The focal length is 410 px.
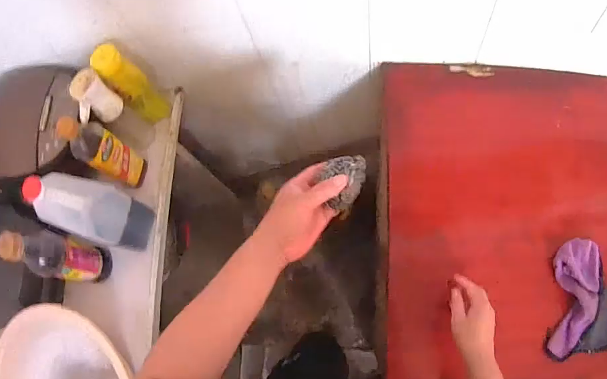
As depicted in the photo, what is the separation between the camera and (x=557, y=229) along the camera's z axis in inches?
23.33

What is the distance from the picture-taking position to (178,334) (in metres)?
0.380

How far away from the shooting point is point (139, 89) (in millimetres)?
711

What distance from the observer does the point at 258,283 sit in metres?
0.421

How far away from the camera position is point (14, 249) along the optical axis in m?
0.482

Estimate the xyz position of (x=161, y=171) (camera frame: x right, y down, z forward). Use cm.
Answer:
(-28.1, -3.5, 78.3)

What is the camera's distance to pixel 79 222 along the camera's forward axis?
554 millimetres

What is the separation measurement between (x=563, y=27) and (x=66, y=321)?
1.038 meters

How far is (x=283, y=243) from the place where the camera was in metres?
0.425

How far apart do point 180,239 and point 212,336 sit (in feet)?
2.622

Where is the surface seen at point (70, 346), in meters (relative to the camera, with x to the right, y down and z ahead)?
(-0.436, 0.295, 0.643)

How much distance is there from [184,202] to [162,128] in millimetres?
335

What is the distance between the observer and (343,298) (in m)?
1.362

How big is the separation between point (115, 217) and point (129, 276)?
0.180 m

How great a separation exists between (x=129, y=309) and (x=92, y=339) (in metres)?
0.097

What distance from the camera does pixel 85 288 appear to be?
2.397 feet

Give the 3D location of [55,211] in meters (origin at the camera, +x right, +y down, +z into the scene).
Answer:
(-0.389, 0.033, 0.562)
